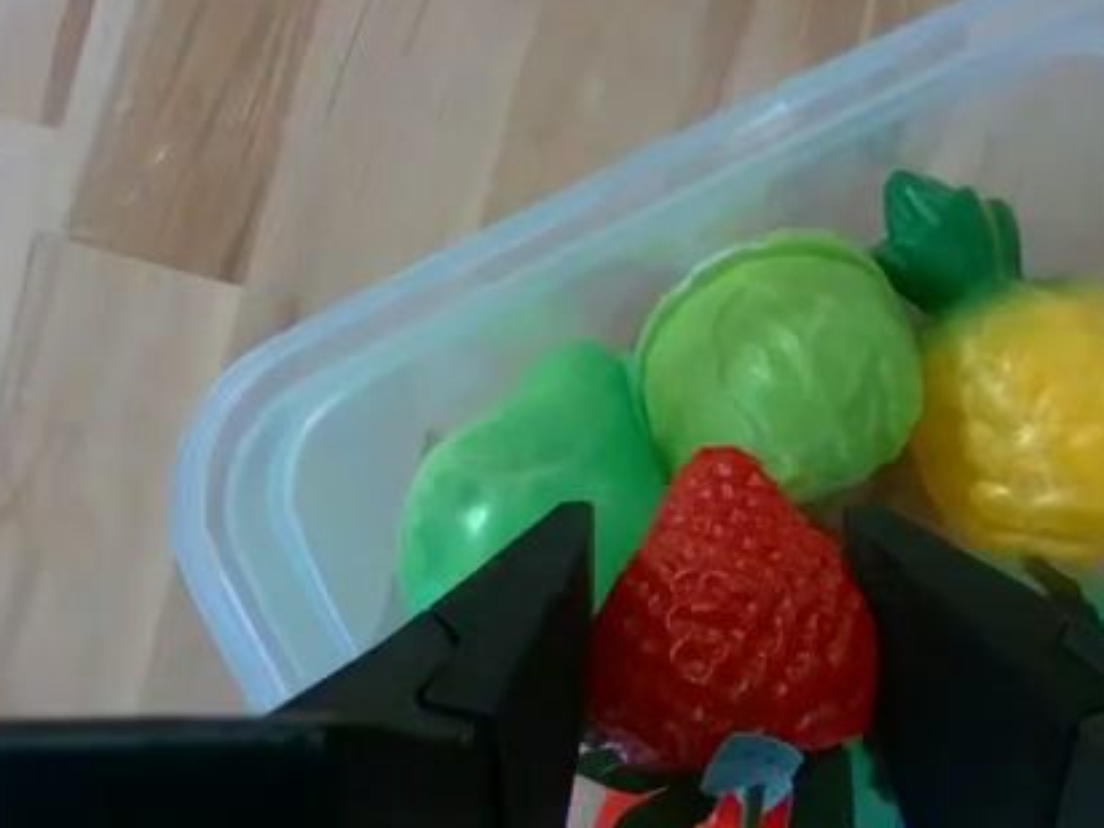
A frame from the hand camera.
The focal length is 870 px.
(1) How wide is the red strawberry at column 735, row 625 where the fingers would close on it (cm)? A rough figure will do. Tell me briefly.
Solution: 3 cm or so.
